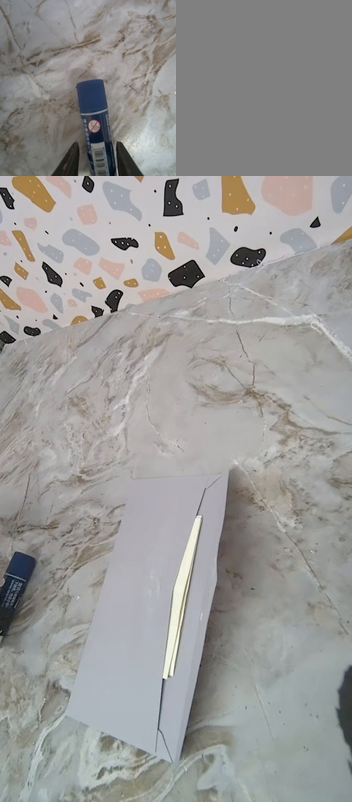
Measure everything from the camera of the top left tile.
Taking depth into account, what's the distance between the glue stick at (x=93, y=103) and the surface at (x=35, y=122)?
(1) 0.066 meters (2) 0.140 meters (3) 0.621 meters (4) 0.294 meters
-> 1
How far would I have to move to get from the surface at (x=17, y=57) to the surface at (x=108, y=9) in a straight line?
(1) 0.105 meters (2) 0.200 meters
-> 1
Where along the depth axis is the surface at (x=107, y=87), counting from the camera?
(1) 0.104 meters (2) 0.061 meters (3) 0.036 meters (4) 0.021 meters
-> 1
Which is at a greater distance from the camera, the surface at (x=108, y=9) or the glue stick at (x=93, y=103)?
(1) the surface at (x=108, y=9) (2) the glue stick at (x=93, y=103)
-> 1
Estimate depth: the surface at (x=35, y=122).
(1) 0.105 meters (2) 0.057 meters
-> 1
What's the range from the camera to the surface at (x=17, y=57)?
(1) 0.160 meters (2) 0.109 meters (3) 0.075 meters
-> 2
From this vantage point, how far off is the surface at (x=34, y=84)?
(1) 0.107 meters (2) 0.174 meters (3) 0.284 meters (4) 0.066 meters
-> 1
